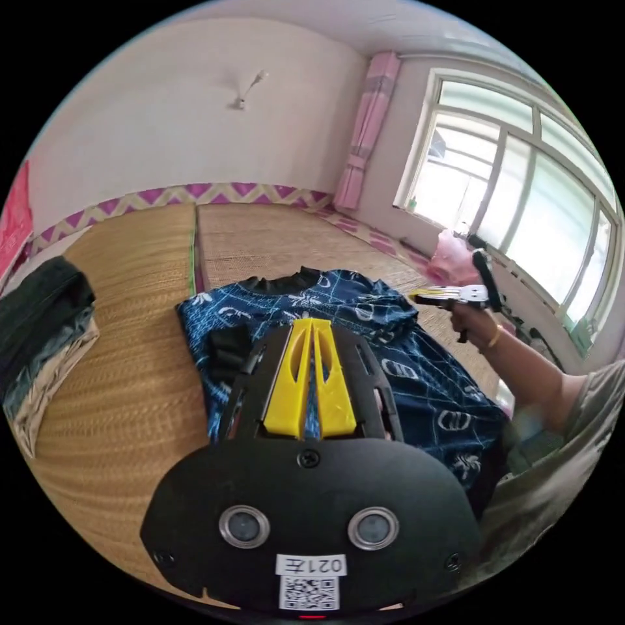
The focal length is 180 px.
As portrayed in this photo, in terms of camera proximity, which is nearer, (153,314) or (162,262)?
(153,314)

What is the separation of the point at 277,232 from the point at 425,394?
946 mm

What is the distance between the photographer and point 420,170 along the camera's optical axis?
1.231m

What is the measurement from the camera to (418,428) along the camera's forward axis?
26.6cm

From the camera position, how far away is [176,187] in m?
1.070

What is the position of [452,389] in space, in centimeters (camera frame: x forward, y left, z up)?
(33.9, -31.9, -17.0)

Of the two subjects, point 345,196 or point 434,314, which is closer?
point 434,314

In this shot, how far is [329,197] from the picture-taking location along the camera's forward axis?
1892 millimetres

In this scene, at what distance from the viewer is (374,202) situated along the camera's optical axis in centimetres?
160.3

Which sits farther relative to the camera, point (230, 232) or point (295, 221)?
point (295, 221)

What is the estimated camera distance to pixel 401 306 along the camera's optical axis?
1.632ft

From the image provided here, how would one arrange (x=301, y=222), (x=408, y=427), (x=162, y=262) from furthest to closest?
(x=301, y=222) → (x=162, y=262) → (x=408, y=427)

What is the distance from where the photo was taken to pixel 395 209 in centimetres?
146.4

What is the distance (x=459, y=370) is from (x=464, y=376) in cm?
2.2

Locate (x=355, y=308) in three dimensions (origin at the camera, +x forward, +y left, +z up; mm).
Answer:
(438, -93, 20)

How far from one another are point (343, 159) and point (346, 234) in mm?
1307

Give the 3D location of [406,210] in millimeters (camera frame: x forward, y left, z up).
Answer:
(1400, -827, 980)

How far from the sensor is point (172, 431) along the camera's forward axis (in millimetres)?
176

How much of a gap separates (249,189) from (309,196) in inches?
26.34

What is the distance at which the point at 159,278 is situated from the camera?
0.398 m

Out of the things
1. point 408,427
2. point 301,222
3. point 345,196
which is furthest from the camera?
point 345,196

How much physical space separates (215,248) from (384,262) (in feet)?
2.620

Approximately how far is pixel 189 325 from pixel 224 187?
170.8 centimetres
